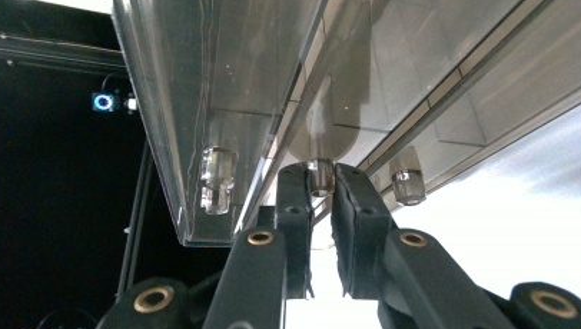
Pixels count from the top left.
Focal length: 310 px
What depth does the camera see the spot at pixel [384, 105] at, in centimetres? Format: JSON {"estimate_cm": 7.5}
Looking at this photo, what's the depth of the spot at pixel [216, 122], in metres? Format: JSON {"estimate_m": 0.083}
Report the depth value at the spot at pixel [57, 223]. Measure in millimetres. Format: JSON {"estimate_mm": 1027}
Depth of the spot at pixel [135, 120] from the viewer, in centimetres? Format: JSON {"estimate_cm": 125.7}
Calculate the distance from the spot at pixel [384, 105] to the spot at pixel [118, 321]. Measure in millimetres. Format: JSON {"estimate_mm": 70}
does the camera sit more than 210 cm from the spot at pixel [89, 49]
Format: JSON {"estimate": false}
